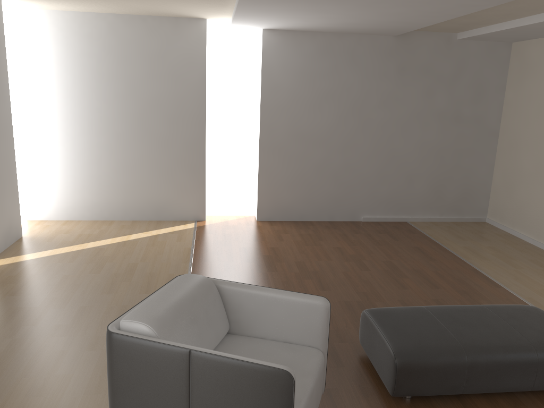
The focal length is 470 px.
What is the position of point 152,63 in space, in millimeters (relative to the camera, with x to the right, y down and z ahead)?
(-1486, -1751, 5872)

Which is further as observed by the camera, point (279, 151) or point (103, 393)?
point (279, 151)

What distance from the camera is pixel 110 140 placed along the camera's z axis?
6.03m

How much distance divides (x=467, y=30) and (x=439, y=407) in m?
4.94

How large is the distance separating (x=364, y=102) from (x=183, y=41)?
2476 mm

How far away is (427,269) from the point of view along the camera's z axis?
4.92 m

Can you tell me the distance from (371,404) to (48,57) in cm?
533

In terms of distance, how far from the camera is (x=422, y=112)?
21.1 feet

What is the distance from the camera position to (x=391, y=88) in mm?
6318

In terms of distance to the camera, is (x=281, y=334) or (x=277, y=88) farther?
(x=277, y=88)

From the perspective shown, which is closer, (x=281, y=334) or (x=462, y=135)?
(x=281, y=334)

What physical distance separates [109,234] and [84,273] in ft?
4.21

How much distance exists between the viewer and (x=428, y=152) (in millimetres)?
6591

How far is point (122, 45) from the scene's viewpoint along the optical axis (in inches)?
228

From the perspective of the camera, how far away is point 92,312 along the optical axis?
3.71 m

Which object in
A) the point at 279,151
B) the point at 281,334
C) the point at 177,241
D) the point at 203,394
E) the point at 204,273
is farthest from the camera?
the point at 279,151

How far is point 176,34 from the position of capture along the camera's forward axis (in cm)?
583

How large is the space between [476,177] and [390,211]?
52.4 inches

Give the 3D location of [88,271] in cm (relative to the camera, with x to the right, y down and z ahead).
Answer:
(-175, 65, 451)

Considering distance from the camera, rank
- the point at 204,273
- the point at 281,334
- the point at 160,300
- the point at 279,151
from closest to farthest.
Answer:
the point at 160,300 < the point at 281,334 < the point at 204,273 < the point at 279,151

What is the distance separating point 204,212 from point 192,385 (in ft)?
14.6

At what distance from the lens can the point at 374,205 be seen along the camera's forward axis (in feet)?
21.9

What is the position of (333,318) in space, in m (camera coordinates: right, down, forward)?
(0.49, 0.91, 3.75)
